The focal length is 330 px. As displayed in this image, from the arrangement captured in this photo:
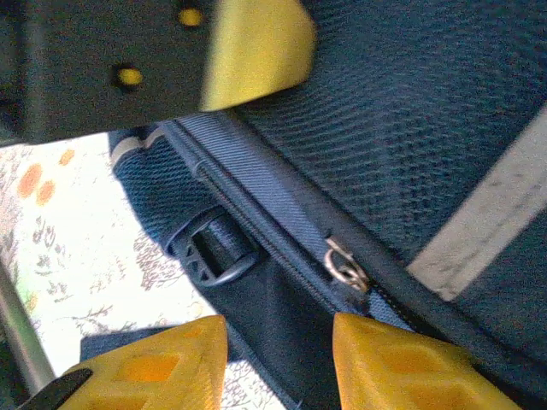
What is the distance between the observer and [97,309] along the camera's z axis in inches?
9.00

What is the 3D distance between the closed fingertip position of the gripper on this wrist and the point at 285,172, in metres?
0.04

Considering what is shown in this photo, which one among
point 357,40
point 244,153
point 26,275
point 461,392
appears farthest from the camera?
point 26,275

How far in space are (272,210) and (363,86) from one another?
1.84 inches

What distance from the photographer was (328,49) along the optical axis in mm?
92

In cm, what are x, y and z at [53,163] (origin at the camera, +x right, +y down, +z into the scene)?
(-21.9, -4.1, 32.5)

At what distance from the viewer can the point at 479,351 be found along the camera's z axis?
0.07 meters

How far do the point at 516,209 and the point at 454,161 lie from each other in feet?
0.05

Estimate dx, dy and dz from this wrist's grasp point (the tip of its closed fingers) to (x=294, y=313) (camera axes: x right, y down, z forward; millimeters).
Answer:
(6, 8, 40)

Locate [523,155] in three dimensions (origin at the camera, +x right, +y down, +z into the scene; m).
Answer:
(0.048, -0.009, 0.063)

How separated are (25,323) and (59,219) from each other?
0.09 m

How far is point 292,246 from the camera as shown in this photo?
106 mm

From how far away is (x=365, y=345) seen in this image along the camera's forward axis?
0.07 metres

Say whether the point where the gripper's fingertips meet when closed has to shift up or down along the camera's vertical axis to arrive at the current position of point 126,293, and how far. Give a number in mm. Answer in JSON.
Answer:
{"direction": "down", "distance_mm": 24}

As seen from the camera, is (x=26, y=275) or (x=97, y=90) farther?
(x=26, y=275)

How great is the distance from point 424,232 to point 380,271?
0.01 metres

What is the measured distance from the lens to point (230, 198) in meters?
0.13

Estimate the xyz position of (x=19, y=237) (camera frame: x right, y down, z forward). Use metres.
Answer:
(-0.239, 0.030, 0.307)

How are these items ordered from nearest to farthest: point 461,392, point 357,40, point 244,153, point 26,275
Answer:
point 461,392 → point 357,40 → point 244,153 → point 26,275

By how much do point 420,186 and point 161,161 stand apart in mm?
139

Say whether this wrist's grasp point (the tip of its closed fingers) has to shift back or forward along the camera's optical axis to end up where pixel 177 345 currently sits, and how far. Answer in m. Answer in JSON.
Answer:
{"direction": "back", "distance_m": 0.021}

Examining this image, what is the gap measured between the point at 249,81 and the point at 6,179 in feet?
1.33

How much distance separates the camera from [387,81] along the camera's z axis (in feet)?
0.26

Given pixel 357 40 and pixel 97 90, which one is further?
pixel 357 40

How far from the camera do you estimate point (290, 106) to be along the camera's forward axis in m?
0.10

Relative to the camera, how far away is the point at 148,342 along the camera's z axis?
0.07 metres
